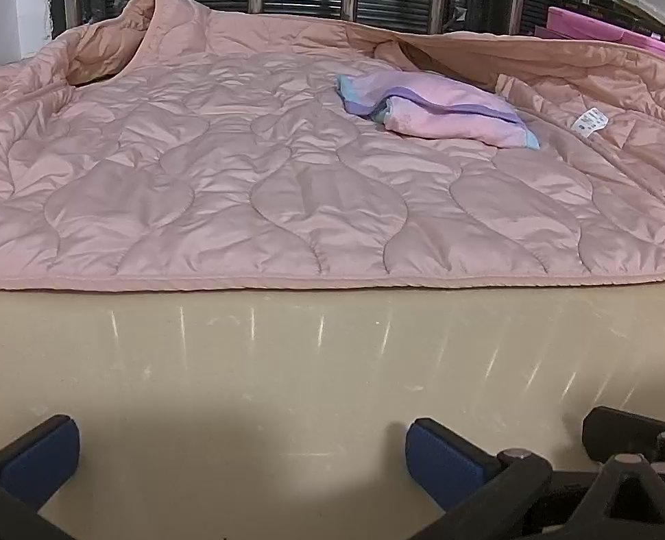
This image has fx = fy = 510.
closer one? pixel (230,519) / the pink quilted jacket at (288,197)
pixel (230,519)

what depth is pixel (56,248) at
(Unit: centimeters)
20.9 centimeters

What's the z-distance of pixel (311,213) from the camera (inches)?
10.2 inches

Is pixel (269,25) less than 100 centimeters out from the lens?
yes

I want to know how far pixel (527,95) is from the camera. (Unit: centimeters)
49.4 centimeters

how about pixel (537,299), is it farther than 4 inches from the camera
yes

